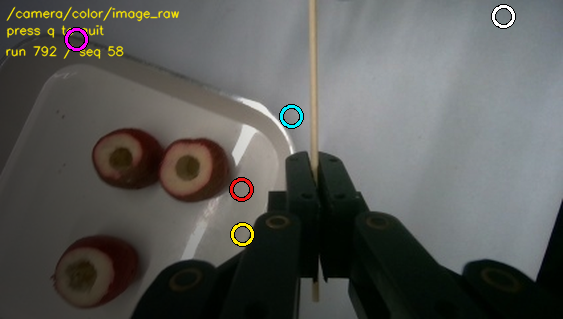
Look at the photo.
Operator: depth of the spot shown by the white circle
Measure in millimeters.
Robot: roughly 149mm
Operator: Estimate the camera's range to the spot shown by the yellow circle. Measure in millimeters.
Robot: roughly 142mm
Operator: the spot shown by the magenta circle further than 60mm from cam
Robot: yes
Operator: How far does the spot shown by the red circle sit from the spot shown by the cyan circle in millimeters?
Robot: roughly 45mm
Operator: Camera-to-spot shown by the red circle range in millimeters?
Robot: roughly 144mm
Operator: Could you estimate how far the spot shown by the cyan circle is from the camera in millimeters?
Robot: roughly 149mm
